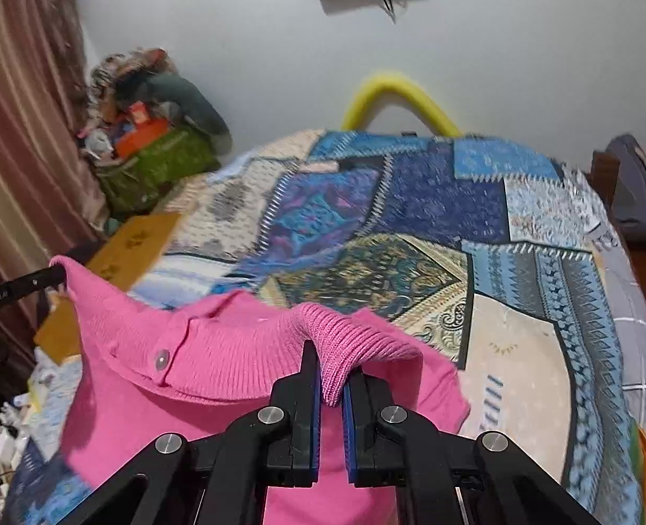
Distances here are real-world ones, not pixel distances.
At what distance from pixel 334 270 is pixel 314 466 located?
0.974 feet

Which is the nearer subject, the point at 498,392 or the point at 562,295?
the point at 498,392

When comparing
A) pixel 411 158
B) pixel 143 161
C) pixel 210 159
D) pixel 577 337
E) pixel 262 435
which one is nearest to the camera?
pixel 262 435

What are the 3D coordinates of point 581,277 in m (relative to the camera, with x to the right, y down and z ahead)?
(0.305, 0.015, 0.296)

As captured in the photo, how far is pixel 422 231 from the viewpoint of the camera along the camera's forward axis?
432 millimetres

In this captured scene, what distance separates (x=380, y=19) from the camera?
3.180 feet

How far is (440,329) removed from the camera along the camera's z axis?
26.0 centimetres

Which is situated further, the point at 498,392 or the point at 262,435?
the point at 498,392

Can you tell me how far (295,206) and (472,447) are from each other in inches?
20.83

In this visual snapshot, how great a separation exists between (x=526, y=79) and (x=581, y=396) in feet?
4.03

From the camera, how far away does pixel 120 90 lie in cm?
126.5

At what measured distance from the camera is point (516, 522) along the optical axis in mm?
38

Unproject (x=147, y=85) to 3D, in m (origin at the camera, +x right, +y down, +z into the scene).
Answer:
(-0.839, -0.859, 1.234)

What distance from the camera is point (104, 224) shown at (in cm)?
154.0

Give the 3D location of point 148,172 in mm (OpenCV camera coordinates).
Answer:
(-816, -428, 1332)

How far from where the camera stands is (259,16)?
1085 mm

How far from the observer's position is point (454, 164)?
1.660ft

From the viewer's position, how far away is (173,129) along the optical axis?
4.646 ft

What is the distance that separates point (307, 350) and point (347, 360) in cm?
1.6

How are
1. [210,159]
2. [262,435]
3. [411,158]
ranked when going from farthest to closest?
[210,159] → [411,158] → [262,435]

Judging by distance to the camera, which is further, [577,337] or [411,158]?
[411,158]

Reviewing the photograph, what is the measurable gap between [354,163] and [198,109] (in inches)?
47.07

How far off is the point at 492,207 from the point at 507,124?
3.094 feet
